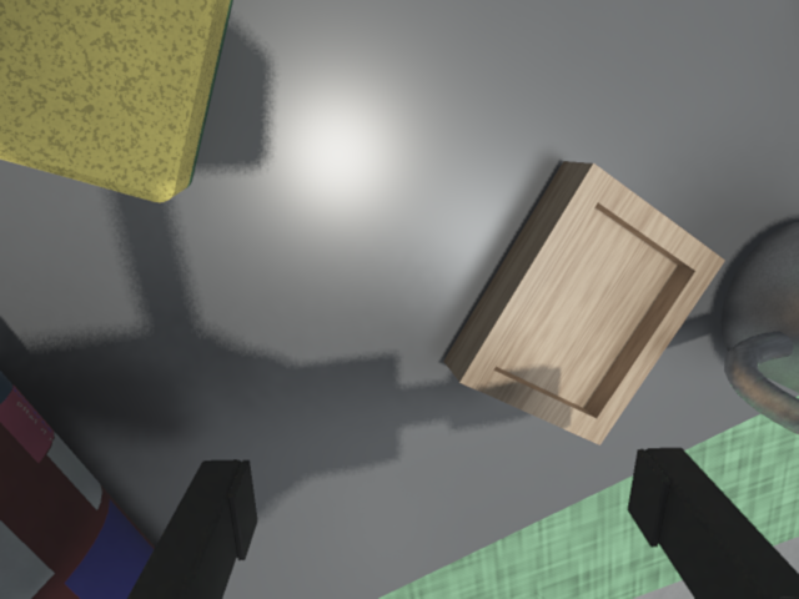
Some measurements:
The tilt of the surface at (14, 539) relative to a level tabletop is 56°.
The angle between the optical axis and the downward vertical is 23°.
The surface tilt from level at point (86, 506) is 90°.
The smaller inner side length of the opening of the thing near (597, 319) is 50mm.
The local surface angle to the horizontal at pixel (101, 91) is 0°.
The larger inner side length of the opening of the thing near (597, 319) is 64mm.
